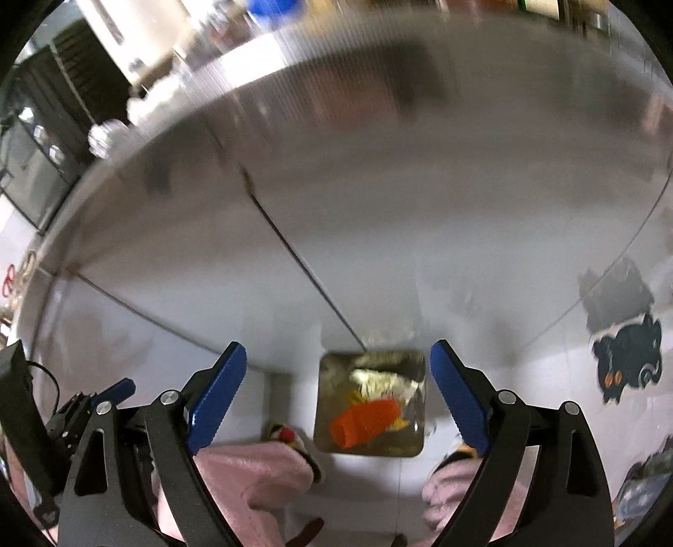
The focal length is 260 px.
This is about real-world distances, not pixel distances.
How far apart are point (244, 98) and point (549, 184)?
182 millimetres

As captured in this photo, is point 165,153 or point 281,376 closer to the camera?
point 165,153

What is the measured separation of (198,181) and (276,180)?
51 millimetres

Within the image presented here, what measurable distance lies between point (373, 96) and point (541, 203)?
13.5 cm

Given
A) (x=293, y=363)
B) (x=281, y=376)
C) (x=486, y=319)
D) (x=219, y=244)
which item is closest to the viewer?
(x=219, y=244)

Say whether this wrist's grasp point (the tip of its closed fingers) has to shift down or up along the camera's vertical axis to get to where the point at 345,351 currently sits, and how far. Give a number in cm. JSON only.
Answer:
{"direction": "down", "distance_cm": 9.9}

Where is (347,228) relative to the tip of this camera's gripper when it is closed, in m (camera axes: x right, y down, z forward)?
(0.007, -0.069, 0.044)

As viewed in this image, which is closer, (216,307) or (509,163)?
(509,163)

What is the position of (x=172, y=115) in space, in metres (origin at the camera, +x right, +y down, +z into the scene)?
(-0.084, -0.083, 0.094)

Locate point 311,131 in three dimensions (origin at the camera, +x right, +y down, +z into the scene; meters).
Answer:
(-0.012, -0.069, 0.109)

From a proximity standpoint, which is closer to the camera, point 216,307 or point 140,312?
point 216,307

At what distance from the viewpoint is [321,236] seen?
182 mm

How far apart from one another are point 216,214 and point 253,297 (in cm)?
13.3

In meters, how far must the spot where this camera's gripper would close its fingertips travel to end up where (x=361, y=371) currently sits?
0.35

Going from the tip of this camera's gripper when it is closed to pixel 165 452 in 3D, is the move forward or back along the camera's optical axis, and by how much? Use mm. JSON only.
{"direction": "back", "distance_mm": 85}

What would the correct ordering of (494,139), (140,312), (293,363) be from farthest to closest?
1. (293,363)
2. (140,312)
3. (494,139)

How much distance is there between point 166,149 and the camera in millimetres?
112

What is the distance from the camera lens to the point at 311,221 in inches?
6.63

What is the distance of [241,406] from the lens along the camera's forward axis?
62.8 cm

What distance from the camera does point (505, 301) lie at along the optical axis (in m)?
0.27

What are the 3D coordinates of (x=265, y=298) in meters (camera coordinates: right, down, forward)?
(-0.078, 0.024, 0.279)

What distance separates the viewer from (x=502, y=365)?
63.0cm

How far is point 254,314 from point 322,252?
0.563 feet

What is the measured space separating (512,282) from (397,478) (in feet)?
2.23

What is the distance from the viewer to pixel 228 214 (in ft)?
0.54

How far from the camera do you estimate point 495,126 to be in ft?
0.30

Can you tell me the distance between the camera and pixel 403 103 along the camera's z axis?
0.303ft
